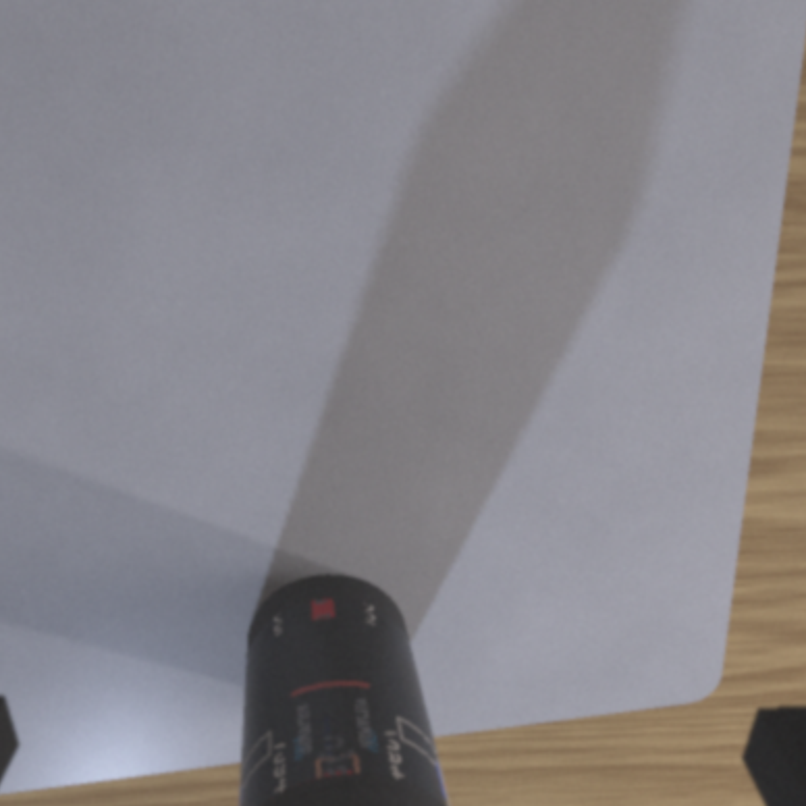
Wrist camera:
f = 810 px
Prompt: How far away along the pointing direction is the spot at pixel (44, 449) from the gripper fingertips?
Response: ~0.137 m

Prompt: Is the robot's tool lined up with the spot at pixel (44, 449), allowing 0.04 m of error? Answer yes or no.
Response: No

